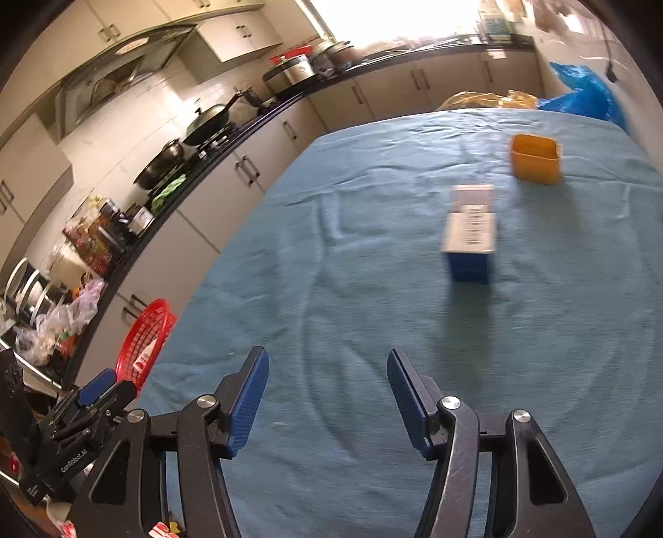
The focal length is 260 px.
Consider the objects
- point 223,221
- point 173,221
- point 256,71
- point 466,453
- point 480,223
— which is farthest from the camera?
point 256,71

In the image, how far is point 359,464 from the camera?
0.421 ft

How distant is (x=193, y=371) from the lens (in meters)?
0.24

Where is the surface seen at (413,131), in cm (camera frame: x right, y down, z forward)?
(14.8, -26.1, 35.6)

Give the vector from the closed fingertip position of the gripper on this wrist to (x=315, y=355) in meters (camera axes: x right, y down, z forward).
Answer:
(-0.010, 0.019, 0.064)

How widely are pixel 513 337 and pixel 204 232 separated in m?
1.05

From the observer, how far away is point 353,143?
42.1cm

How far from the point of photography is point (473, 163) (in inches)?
9.56

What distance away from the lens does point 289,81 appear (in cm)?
122.4

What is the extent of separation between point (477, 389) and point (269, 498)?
0.525 feet

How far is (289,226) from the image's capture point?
0.33m

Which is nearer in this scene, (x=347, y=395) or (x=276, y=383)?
(x=347, y=395)

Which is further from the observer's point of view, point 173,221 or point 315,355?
point 173,221

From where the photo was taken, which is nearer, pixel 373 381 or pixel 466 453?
pixel 466 453

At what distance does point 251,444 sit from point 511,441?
0.591 feet

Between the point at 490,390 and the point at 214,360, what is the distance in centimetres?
24.9

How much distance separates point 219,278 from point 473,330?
12.30 inches

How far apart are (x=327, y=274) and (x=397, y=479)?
0.18 m

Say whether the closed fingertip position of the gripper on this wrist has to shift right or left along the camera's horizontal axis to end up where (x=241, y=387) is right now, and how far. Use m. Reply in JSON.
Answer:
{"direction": "left", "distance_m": 0.033}

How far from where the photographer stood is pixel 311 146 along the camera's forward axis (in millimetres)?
514

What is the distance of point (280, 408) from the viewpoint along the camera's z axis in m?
0.18

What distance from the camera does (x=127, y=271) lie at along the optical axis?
2.268 ft

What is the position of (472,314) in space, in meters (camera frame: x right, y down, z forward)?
(0.101, 0.020, 0.154)

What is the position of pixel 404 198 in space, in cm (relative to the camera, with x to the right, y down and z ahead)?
(8.6, -9.6, 25.9)

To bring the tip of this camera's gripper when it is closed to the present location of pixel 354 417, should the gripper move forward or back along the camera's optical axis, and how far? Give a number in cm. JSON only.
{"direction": "forward", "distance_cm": 2.1}

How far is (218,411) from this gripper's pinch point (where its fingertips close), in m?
0.07

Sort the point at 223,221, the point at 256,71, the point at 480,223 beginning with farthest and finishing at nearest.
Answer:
1. the point at 256,71
2. the point at 223,221
3. the point at 480,223
